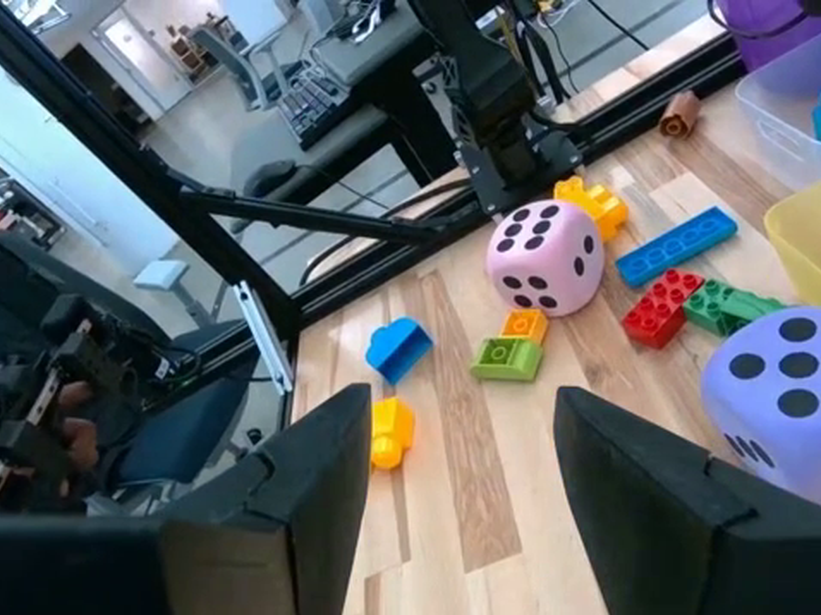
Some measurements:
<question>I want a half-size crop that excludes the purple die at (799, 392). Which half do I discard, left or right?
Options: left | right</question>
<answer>right</answer>
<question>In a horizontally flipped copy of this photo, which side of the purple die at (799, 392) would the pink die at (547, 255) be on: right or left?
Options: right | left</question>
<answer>right</answer>
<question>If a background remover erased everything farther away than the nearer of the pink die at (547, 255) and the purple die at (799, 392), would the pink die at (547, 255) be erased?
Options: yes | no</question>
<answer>yes</answer>
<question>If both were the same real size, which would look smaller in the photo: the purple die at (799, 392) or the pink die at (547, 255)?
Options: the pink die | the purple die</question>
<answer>the pink die</answer>
